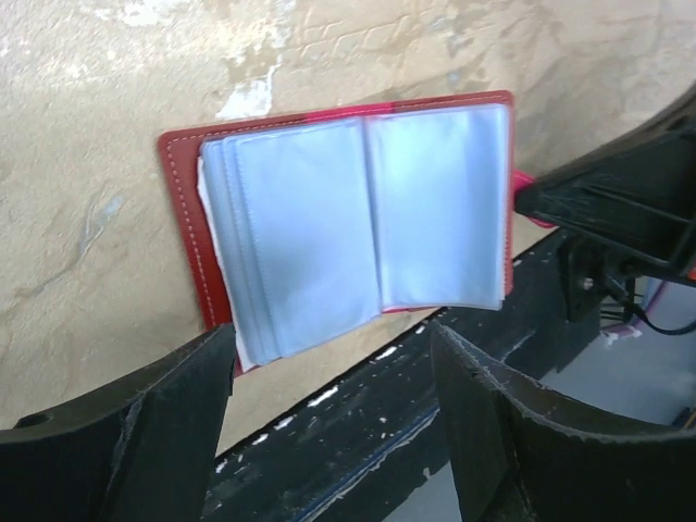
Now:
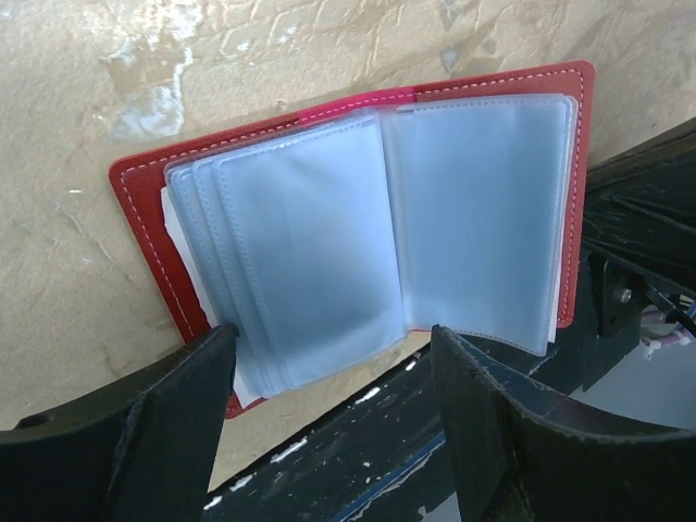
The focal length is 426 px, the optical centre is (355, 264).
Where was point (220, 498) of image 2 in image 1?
[266, 435]
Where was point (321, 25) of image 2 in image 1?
[367, 47]
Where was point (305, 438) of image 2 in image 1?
[336, 387]
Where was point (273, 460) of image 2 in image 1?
[310, 404]
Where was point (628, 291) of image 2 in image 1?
[589, 280]
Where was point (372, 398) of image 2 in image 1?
[389, 356]
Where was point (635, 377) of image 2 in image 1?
[599, 366]
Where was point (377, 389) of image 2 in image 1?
[394, 348]
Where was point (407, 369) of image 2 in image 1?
[417, 332]
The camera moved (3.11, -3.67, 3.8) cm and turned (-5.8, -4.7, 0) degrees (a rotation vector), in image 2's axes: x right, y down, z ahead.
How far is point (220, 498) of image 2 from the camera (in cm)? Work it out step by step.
Match in image 1: (266, 435)
Lens distortion: small
Without the rotation = (266, 435) rotated by (5.8, 4.7, 0) degrees = (304, 385)
Shift in y = 385 - 498 = -113 px
Pixels from centre = 385 - 264 = 121 px
Depth = (focal length × move down - pixels from centre × move ahead) / shift = (426 × (-3.67) - 121 × 3.8) / (-113) = (-1563.42 - 459.8) / (-113) = -2023.22 / (-113) = 17.9 cm
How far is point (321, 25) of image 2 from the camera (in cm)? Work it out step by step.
Match in image 1: (367, 47)
Lens distortion: small
Without the rotation = (367, 47) rotated by (5.8, 4.7, 0) degrees = (404, -12)
Shift in x = 404 - 321 = 83 px
Pixels from centre = 404 - 355 = 49 px
Depth = (focal length × move right - pixels from centre × move ahead) / shift = (426 × 3.11 - 49 × 3.8) / 83 = (1324.86 - 186.2) / 83 = 1138.66 / 83 = 13.7 cm
